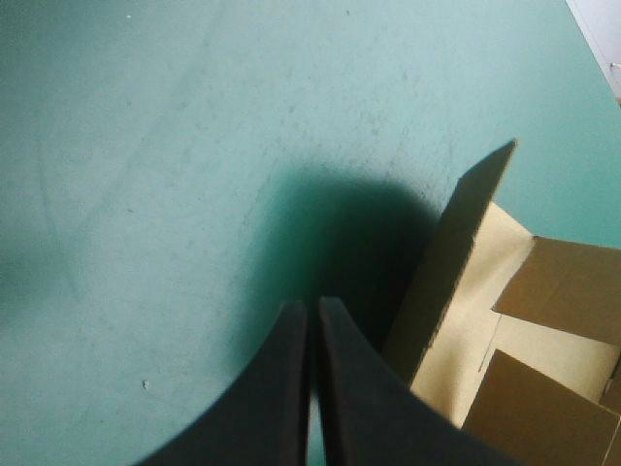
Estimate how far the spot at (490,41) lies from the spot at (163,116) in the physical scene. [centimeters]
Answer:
31.2 centimeters
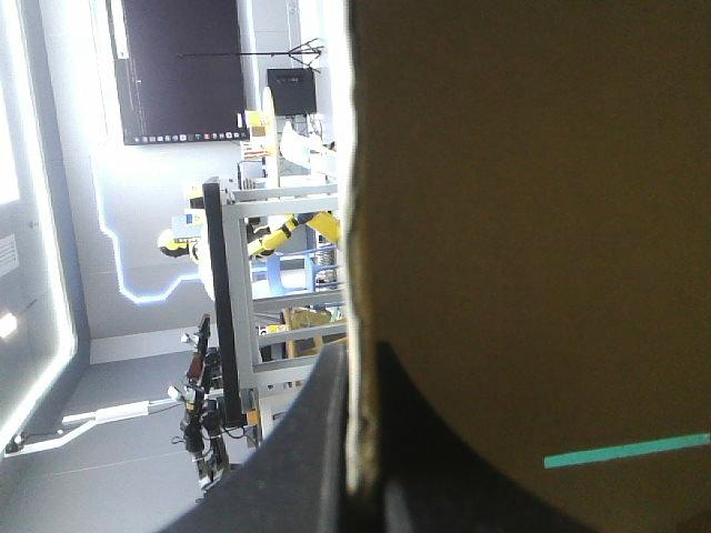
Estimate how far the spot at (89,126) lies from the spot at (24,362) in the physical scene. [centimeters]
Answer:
216.5 centimeters
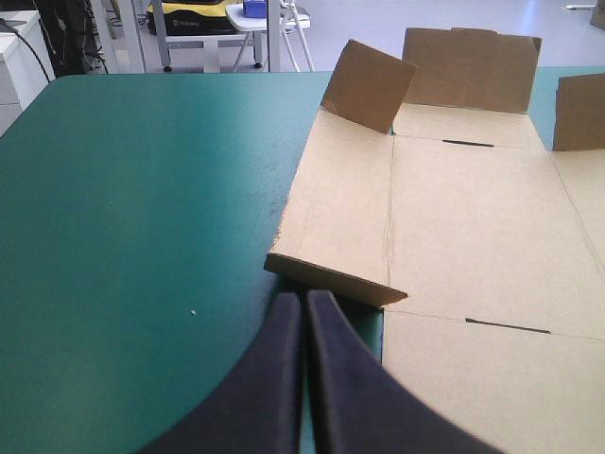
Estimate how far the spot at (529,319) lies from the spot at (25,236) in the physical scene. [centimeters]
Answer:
42.8 centimeters
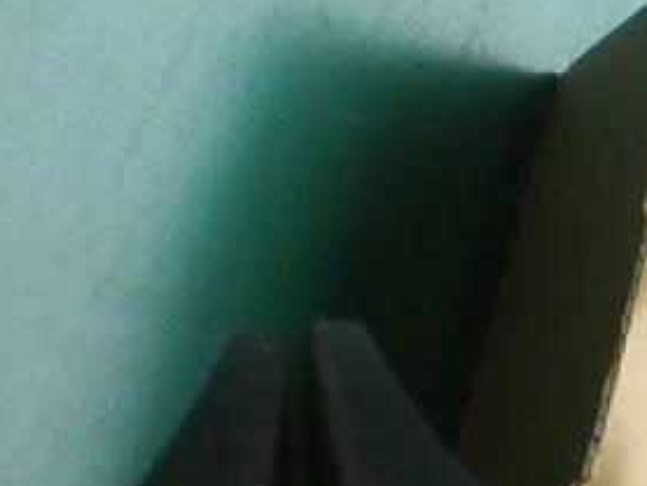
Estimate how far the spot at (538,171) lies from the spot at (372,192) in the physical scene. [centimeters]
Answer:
6.5 centimeters
